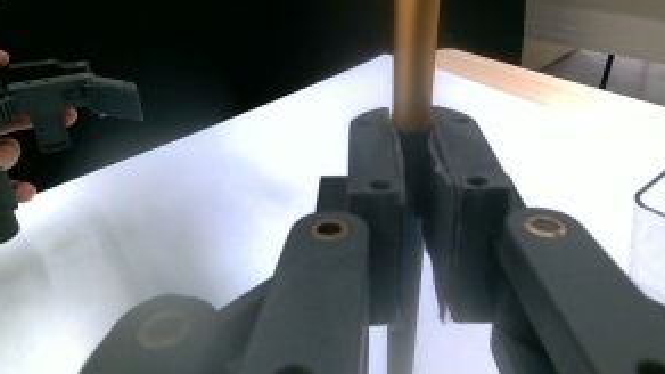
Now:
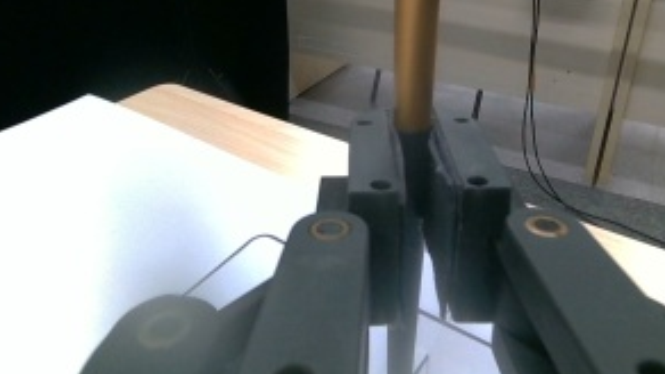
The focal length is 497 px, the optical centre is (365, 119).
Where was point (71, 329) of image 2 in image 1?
hidden
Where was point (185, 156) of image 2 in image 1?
[496, 106]
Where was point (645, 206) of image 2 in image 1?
out of view
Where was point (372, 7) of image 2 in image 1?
out of view
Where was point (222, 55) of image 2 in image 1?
[453, 38]
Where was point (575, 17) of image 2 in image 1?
out of view
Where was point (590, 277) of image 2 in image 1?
on the gripper
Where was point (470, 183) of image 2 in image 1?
on the gripper
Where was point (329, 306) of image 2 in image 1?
on the gripper
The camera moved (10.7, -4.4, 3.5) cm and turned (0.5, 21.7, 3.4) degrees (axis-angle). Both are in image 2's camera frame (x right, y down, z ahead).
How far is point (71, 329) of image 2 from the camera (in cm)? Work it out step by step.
Same point in image 1: hidden, so can't triangulate
Depth by eye ≈ 29.7 cm
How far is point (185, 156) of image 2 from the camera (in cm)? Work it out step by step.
Same point in image 1: (496, 106)
Lens distortion: small
Without the rotation = (496, 106) rotated by (-0.5, -21.7, -3.4) degrees = (304, 109)
Shift in x = 304 − 185 = 119 px
Pixels from centre = 304 − 365 = -61 px
Depth = (focal length × move right − pixels from centre × move ahead) / shift = (497 × 10.7 − (-61) × 3.5) / 119 = (5317.9 − (-213.5)) / 119 = 5531.4 / 119 = 46.5 cm
